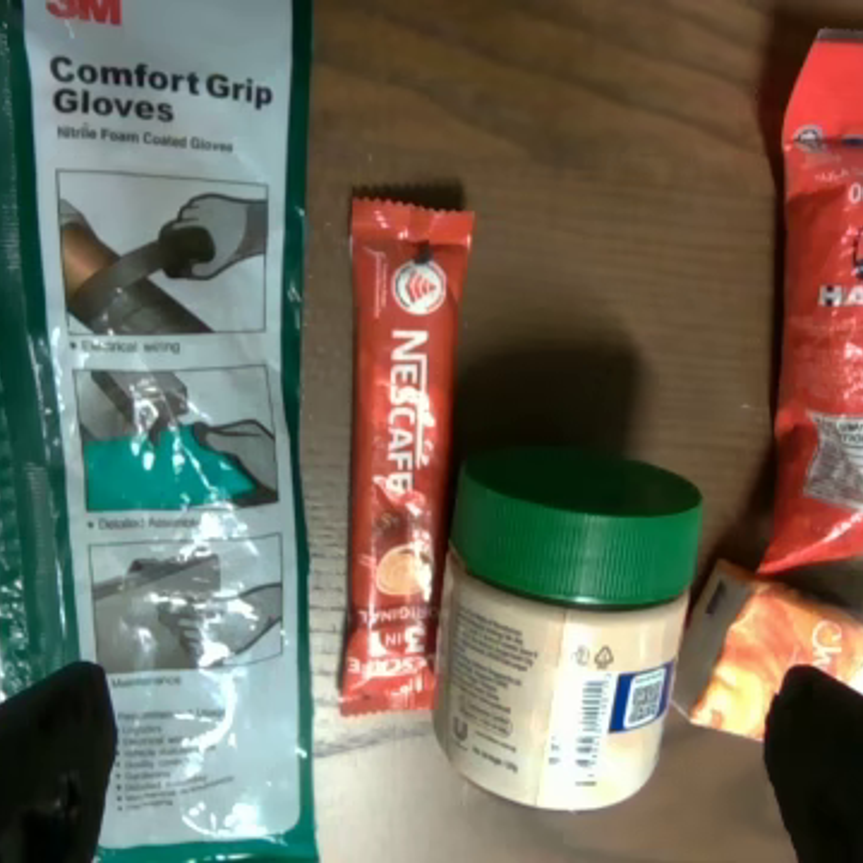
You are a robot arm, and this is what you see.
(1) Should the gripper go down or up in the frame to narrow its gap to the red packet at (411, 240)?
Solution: Up.
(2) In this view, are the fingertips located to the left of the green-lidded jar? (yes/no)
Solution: Yes.
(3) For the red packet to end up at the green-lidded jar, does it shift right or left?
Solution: Right.
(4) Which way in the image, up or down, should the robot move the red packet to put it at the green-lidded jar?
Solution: Down.
